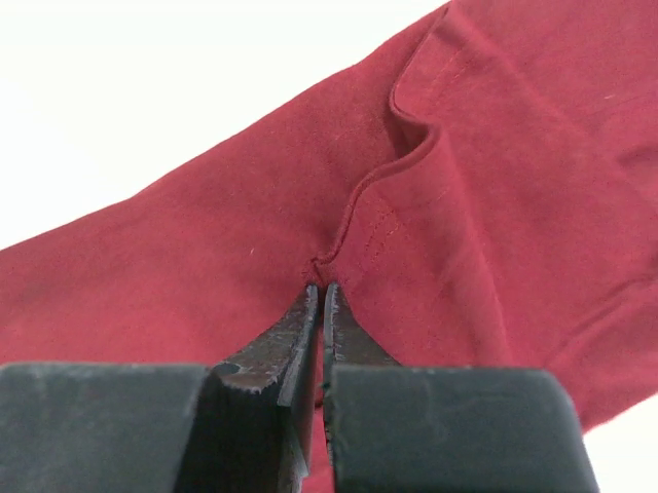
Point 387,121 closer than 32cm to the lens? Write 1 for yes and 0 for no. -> 1
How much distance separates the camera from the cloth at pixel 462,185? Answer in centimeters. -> 17.9cm
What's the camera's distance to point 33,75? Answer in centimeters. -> 14.7cm
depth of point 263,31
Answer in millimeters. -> 156mm
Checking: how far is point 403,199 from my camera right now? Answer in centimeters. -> 17.1cm
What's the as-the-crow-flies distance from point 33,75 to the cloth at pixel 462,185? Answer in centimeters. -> 17.4cm
